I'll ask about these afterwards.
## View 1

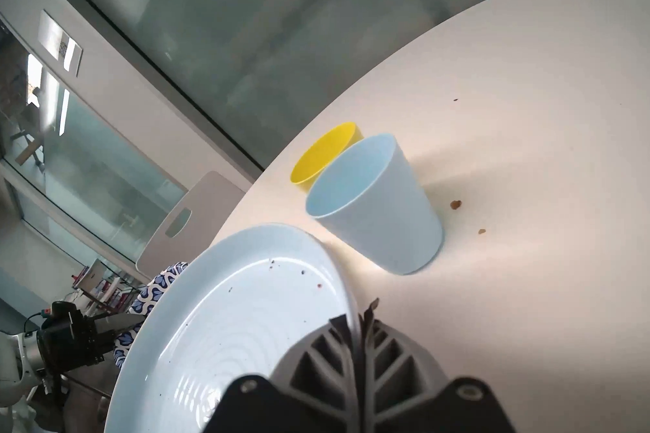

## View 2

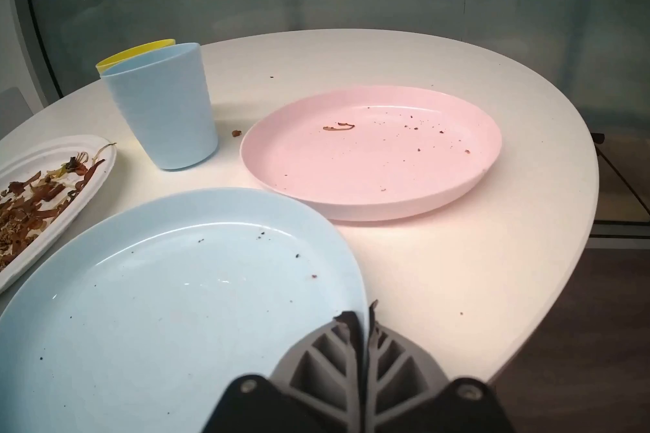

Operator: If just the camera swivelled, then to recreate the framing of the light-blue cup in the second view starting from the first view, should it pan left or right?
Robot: right
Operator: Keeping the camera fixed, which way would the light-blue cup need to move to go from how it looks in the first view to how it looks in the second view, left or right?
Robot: left
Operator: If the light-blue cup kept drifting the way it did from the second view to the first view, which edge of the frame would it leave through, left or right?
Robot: right
